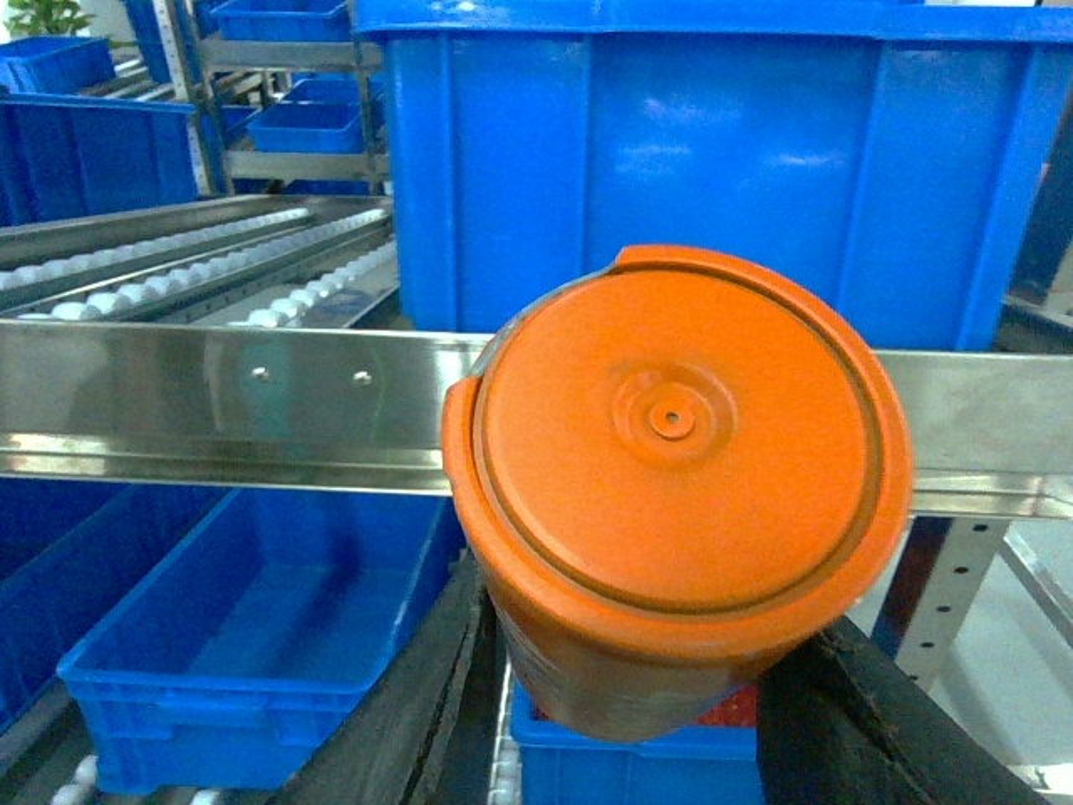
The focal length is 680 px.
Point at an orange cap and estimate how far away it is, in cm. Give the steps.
Position in the image: (676, 451)
Endpoints: (498, 578), (867, 349)
Apparent size = sqrt((867 - 498)^2 + (578 - 349)^2) = 434 px
Real size ≈ 4.3 cm
Distance = focal length * real size / apparent size = 680 * 4.3 / 434 = 6.7 cm
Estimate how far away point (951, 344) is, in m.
0.364
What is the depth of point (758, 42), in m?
0.300
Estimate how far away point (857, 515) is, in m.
0.063
